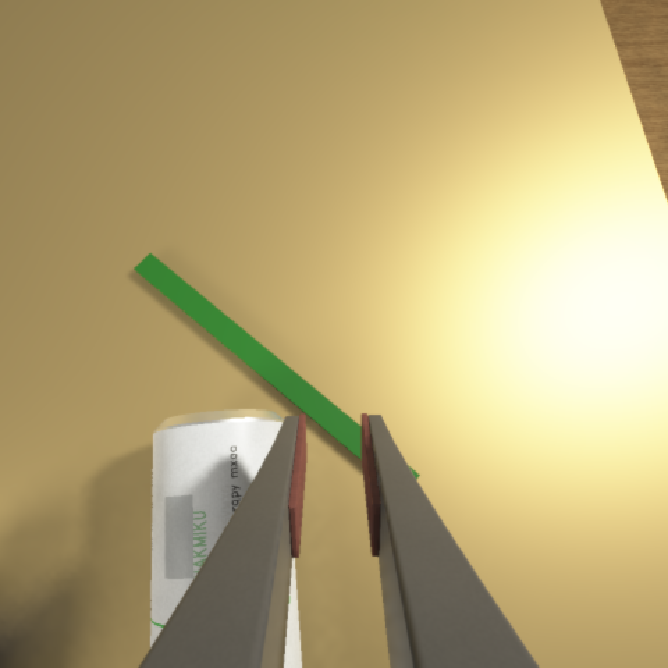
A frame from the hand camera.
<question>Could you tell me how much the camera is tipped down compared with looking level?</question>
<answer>74°.</answer>
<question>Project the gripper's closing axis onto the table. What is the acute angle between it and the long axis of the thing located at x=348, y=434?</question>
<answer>40°.</answer>
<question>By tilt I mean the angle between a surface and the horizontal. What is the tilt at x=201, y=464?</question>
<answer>5°.</answer>
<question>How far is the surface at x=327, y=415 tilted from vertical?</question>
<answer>90°.</answer>
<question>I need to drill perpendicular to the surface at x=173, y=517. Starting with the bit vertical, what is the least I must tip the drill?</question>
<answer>30°.</answer>
